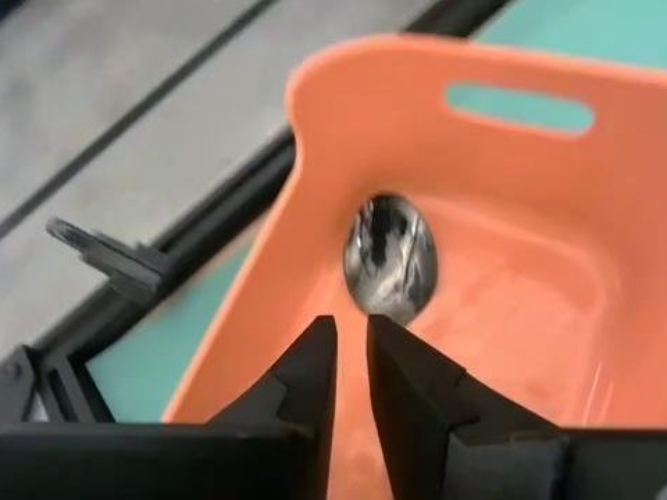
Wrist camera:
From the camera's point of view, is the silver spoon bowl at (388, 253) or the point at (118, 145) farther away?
the point at (118, 145)

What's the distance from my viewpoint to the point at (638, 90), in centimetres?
13.0 cm

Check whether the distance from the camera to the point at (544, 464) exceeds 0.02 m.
yep

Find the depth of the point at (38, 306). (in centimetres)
130.9 cm

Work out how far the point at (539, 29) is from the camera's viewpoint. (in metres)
0.240 m

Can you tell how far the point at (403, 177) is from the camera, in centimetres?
20.0 cm

